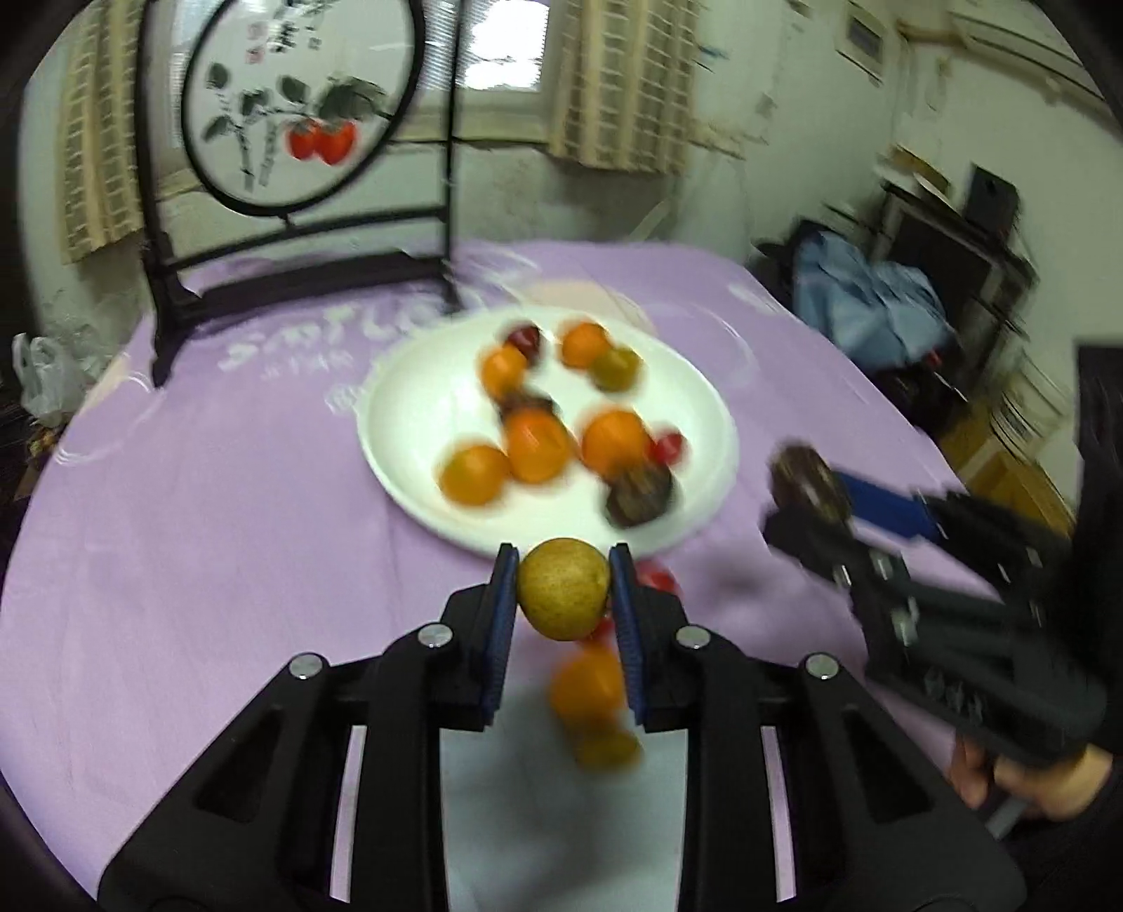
To fit around the orange fruit at pixel 474,476, the fingers should spread 3.4 cm.
From the camera's viewpoint, the farther of the white plate at pixel 422,403 and the purple printed cloth is the white plate.
The estimated depth of the orange fruit at pixel 474,476 from the camera is 22.8 cm.
